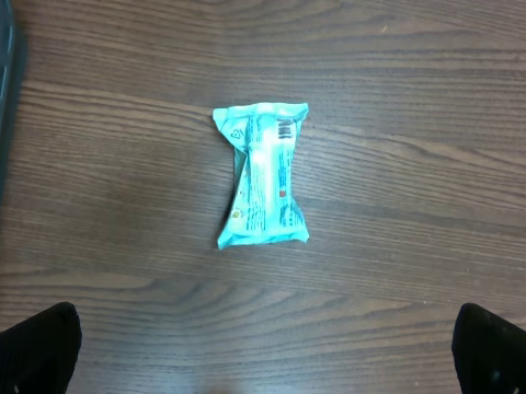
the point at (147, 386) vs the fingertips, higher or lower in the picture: lower
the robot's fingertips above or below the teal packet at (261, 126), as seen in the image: below
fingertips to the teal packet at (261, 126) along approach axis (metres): 0.23
